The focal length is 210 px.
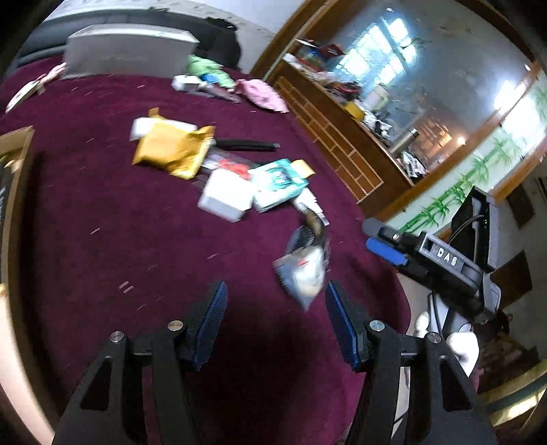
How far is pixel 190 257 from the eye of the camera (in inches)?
7.03

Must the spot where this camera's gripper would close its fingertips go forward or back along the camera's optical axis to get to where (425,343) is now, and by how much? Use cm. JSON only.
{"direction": "back", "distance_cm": 7.0}

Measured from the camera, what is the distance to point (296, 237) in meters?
0.258

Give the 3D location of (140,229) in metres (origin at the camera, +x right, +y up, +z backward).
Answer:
(-0.121, 0.002, -0.162)

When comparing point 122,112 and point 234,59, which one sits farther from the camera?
point 234,59

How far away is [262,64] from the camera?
1236 millimetres

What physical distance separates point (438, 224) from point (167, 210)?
3.554 feet

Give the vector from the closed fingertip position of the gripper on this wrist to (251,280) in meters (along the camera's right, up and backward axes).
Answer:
(-0.022, -0.014, -0.071)

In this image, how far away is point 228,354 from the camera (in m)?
0.149

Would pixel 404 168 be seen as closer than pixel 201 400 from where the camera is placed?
No

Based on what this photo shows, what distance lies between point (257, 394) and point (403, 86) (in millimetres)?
1288

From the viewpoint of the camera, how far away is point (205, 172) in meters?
0.240

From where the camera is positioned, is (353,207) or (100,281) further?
(353,207)

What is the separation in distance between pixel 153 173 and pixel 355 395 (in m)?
0.351

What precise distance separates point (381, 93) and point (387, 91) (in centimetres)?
4.1

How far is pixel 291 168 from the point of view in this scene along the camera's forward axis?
0.286 m

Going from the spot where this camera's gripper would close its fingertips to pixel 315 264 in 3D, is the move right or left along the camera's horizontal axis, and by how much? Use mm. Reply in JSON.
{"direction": "right", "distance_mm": 40}

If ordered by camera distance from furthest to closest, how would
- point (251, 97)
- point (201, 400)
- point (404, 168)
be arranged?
1. point (404, 168)
2. point (251, 97)
3. point (201, 400)

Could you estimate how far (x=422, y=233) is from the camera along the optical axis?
0.136 m

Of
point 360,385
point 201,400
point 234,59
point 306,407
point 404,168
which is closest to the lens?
point 201,400

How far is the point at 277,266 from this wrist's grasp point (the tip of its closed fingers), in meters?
0.074

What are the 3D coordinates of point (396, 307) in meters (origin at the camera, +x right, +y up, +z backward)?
(0.229, -0.144, -0.328)

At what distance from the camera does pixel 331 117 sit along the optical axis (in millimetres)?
912

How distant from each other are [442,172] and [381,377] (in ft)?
3.172

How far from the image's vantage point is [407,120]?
786 millimetres

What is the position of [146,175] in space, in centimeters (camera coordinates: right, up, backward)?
(-13.9, 6.1, -19.2)

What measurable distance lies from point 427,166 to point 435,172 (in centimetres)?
9.4
